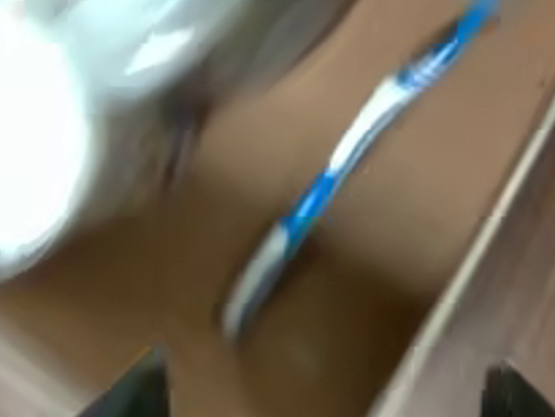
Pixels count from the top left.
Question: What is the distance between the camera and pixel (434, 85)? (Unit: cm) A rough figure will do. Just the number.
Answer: 30

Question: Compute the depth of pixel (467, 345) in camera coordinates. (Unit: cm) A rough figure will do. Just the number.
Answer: 31

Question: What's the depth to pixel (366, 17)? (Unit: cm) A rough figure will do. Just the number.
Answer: 30

